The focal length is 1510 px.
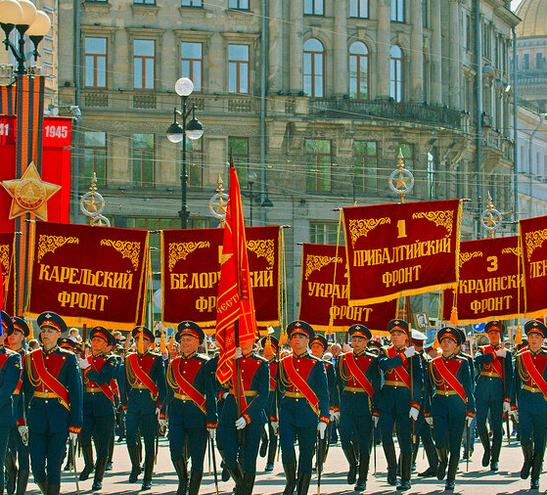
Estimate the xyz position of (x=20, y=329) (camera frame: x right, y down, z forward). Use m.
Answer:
(-2.39, 0.77, 14.24)

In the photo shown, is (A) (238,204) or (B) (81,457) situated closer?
(A) (238,204)

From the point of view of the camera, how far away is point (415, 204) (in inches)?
745

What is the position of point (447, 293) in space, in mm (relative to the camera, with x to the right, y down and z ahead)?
(2753, 733, 23949)

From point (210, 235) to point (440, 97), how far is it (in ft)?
131

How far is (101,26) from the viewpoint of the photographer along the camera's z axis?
53.7 meters

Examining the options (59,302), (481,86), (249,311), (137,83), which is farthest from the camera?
(481,86)

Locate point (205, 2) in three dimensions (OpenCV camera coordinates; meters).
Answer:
(-2.46, -8.94, 54.83)

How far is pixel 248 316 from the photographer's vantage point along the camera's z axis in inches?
597

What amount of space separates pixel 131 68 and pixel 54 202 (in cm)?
3310

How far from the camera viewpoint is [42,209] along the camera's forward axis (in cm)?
2033

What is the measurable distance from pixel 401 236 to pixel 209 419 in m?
5.43

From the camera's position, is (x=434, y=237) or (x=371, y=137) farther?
(x=371, y=137)

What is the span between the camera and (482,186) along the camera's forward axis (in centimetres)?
6341

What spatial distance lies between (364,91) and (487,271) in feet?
112

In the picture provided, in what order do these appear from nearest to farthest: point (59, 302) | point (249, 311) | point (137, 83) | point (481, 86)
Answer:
point (249, 311) → point (59, 302) → point (137, 83) → point (481, 86)

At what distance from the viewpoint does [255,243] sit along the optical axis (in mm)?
21681

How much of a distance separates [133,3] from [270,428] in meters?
35.9

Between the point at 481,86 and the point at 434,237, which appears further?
the point at 481,86

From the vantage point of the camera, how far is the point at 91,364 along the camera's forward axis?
17485 mm

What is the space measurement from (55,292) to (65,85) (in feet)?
115

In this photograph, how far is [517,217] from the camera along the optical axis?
70.2 metres

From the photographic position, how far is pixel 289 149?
55108 millimetres
